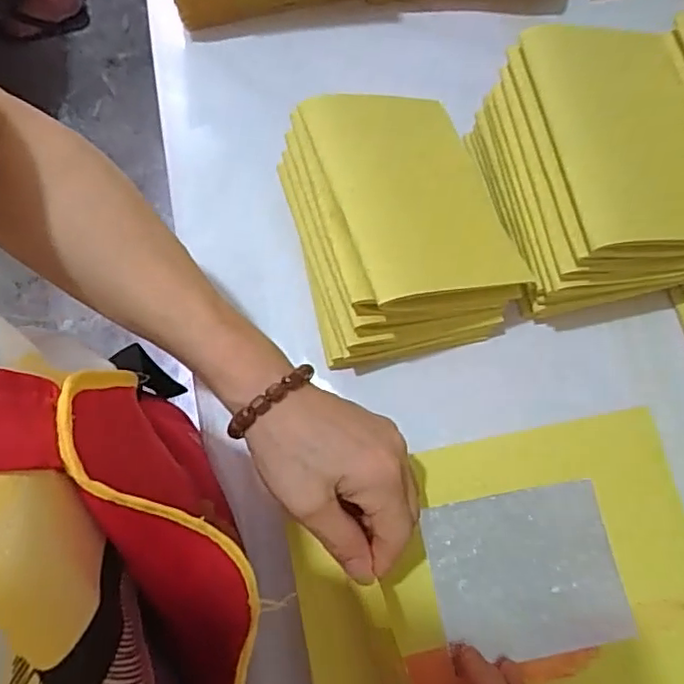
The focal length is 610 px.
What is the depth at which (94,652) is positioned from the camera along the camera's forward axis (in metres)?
0.16

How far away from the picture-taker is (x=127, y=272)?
0.968 feet

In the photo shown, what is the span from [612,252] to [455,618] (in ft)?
0.75

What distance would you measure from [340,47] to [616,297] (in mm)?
312

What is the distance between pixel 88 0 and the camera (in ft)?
5.74

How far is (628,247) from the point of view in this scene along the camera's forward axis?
354 millimetres

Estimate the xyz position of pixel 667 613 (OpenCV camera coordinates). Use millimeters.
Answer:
(181, 151, 338)

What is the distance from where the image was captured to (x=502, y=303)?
407 mm

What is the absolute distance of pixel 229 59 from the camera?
523 mm

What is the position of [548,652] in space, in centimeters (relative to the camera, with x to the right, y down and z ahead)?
(11.3, 17.0, 33.3)

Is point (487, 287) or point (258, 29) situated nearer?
point (487, 287)

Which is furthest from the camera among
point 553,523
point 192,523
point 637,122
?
point 637,122

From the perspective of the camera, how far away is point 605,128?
0.39 metres

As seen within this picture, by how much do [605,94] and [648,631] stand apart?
33.0 centimetres

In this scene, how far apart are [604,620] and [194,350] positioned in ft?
0.87

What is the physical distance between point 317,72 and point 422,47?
93mm

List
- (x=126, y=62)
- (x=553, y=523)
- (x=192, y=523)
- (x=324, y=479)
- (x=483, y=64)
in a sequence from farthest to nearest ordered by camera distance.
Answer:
(x=126, y=62) > (x=483, y=64) > (x=553, y=523) > (x=324, y=479) > (x=192, y=523)

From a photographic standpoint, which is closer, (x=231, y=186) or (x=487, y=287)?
(x=487, y=287)

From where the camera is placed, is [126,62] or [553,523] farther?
[126,62]

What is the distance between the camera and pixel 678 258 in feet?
1.24

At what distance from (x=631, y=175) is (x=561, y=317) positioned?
0.349 feet

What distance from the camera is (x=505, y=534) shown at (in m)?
0.35

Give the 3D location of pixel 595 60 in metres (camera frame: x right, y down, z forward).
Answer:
(0.168, -0.186, 0.403)
